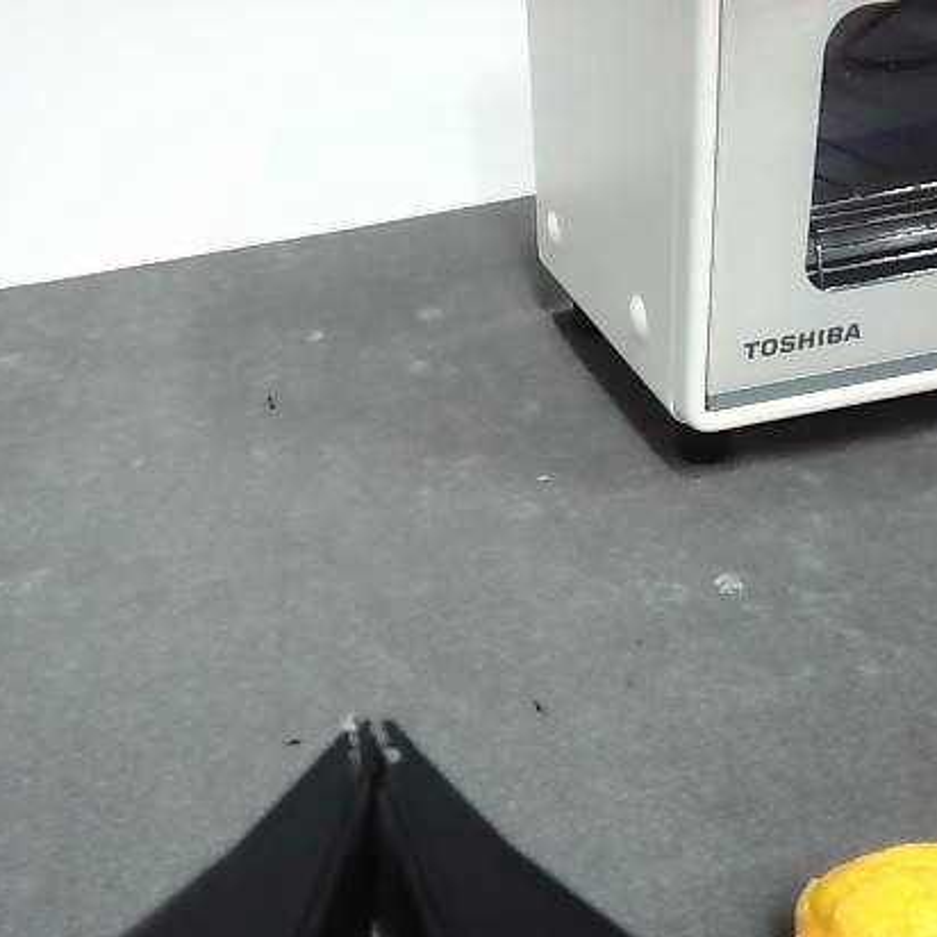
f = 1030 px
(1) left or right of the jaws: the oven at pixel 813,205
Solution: right
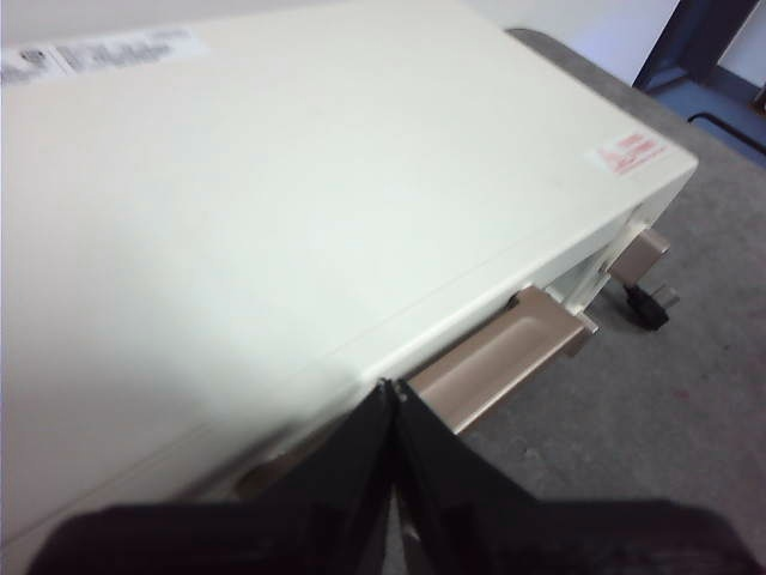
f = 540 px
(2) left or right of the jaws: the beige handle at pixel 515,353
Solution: right
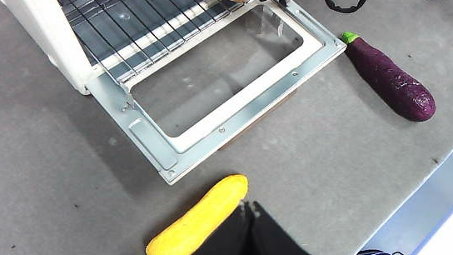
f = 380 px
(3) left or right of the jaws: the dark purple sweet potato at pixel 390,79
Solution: right
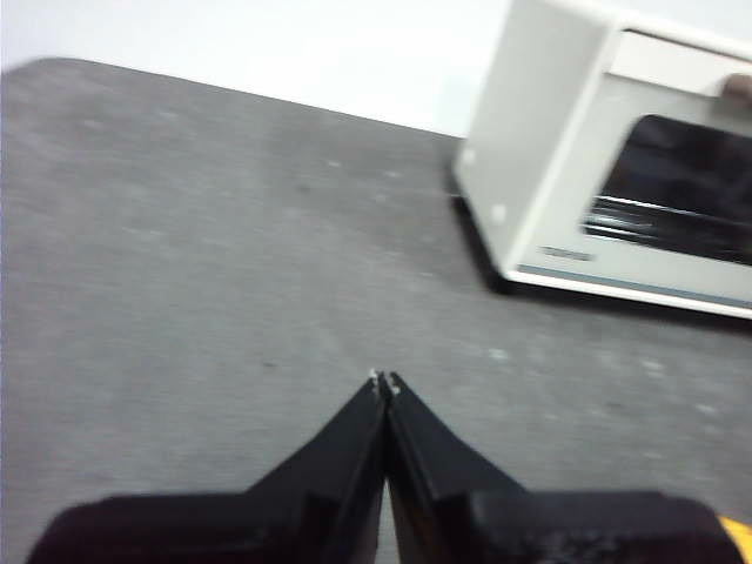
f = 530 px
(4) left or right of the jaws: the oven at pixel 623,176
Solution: right
